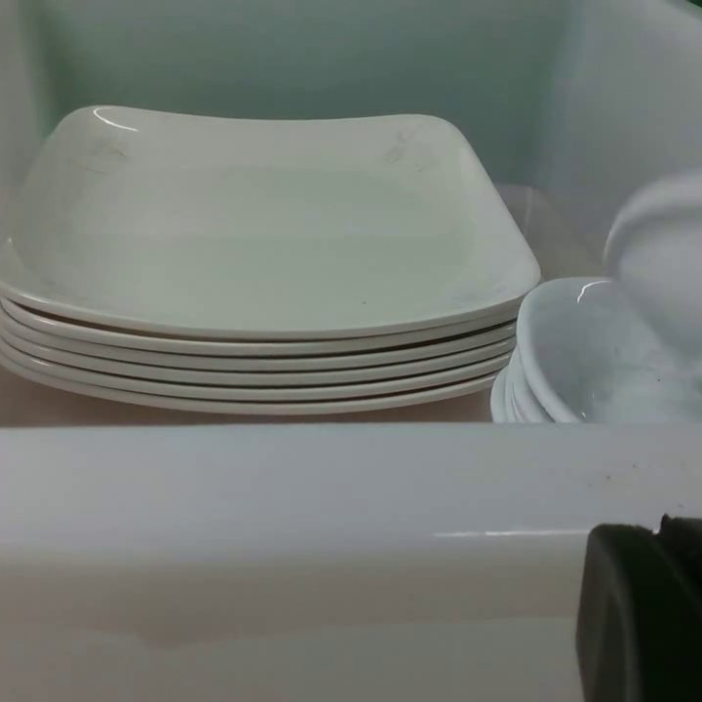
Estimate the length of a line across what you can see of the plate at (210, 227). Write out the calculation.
Physical size ~ 23.8 cm
Edge pixels: (9, 218), (521, 233)
Size in the image = sqrt((521 - 9)**2 + (233 - 218)**2) = 512 px
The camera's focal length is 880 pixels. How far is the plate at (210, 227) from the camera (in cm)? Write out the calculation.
Distance = focal length * physical size / size in the image = 880 * 23.8 / 512 = 40.9 cm
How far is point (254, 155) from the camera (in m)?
0.50
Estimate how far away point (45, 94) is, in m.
0.54
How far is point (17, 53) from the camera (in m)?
0.50
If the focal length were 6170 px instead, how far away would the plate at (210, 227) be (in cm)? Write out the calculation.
Distance = focal length * physical size / size in the image = 6170 * 23.8 / 512 = 286.8 cm
